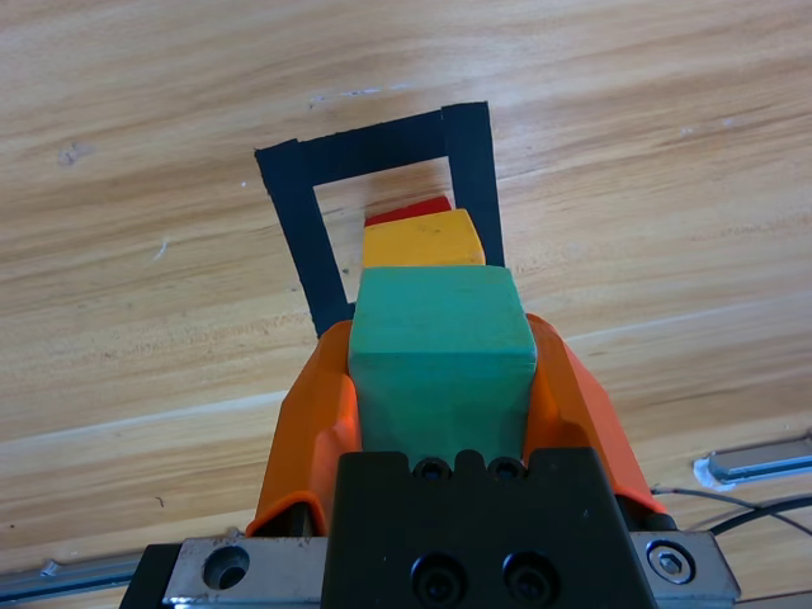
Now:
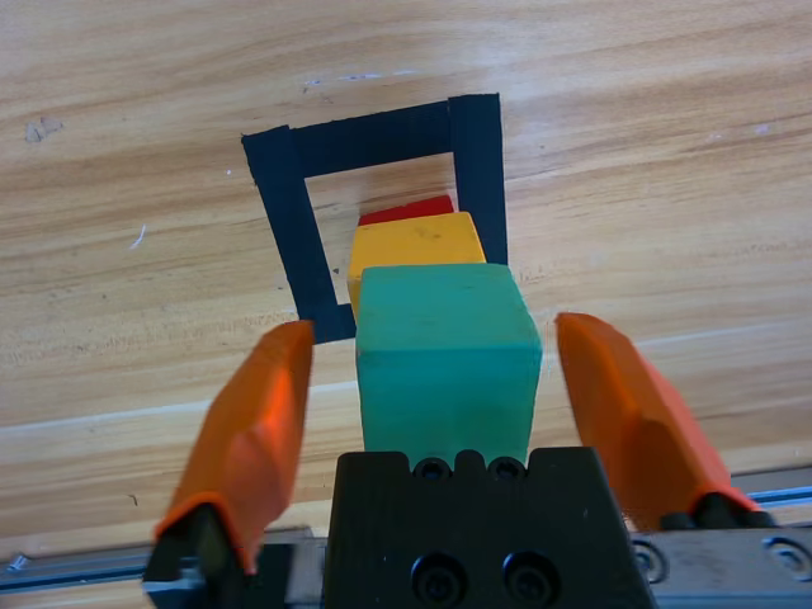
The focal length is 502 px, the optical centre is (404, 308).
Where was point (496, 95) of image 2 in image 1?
[485, 103]
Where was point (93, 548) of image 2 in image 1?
[121, 552]
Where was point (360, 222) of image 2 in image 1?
[367, 223]
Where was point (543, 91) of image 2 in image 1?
[527, 97]
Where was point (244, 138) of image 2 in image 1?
[257, 152]
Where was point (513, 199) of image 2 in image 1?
[505, 197]
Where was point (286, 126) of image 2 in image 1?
[294, 139]
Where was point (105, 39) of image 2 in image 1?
[130, 70]
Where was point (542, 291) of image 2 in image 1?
[537, 281]
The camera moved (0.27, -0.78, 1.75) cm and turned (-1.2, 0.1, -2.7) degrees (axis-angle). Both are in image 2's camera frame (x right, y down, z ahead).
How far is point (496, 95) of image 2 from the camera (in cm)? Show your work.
Match in image 1: (485, 103)
Lens distortion: small
Corrected for the turn = (485, 103) rotated by (1.2, -0.1, 2.7) degrees = (495, 95)
Parallax in x = 495 − 496 = -1 px, too small to triangulate
Depth ≈ 19.2 cm
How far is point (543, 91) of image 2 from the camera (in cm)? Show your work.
Match in image 1: (527, 97)
Lens distortion: small
Corrected for the turn = (527, 97) rotated by (1.2, -0.1, 2.7) degrees = (537, 91)
Parallax in x = 537 − 543 = -6 px, too small to triangulate
Depth ≈ 19.1 cm
